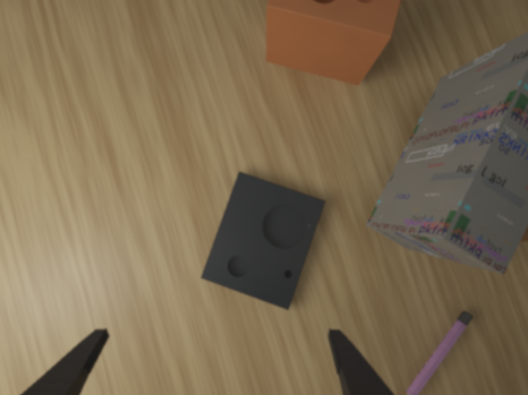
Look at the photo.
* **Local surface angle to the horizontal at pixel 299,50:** 90 deg
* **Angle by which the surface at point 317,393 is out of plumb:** 90 deg
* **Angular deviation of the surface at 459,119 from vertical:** 12 deg
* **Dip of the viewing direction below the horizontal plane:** 84 deg
